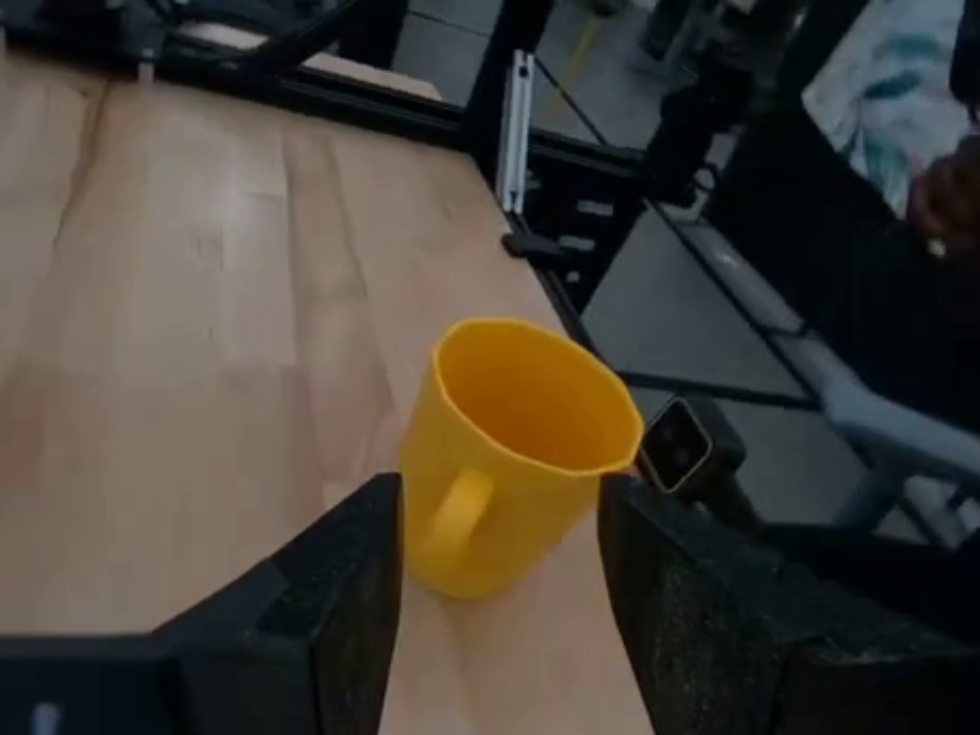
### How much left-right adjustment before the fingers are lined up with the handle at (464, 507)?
0.005 meters left

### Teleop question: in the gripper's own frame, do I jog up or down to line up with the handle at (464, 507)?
down

